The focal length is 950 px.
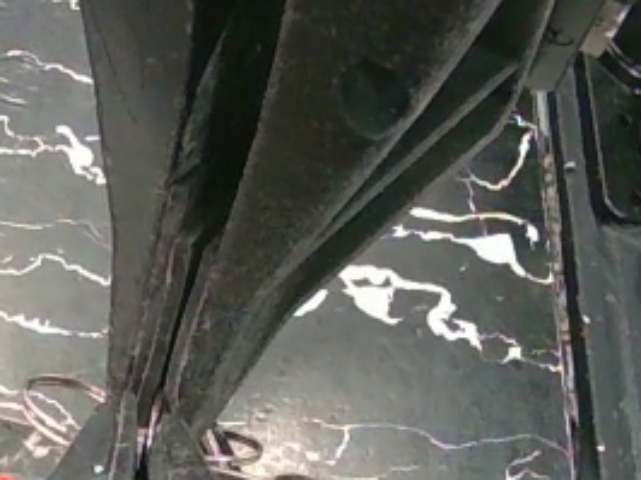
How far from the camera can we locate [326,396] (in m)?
0.35

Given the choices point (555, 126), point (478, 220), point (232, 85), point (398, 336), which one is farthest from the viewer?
point (555, 126)

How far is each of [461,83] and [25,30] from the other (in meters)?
0.29

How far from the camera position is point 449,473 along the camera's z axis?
0.35m

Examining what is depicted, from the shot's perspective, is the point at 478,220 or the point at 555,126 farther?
the point at 555,126

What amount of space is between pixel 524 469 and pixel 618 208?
12.7cm

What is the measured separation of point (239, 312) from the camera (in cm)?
12.9

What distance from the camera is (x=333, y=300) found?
372 mm

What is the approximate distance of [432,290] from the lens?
0.39m

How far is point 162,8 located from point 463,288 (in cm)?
30.1

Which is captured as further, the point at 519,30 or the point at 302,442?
the point at 302,442

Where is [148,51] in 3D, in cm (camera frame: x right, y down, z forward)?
(-2.0, -2.2, 11.1)

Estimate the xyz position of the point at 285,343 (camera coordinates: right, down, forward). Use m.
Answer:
(-0.013, 0.039, 0.358)

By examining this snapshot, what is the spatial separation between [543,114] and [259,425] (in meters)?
0.20

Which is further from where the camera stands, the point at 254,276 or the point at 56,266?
the point at 56,266

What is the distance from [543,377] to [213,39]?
0.995 ft

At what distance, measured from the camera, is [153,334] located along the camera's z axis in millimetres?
140

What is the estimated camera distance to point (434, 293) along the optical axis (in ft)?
1.27

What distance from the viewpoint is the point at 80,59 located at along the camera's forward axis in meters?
0.39

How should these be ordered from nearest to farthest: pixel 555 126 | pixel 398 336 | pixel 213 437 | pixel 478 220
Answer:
pixel 213 437
pixel 398 336
pixel 478 220
pixel 555 126

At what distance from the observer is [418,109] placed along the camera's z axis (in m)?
0.10

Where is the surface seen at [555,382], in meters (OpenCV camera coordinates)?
(0.091, 0.056, 0.388)

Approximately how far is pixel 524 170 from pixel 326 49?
342mm
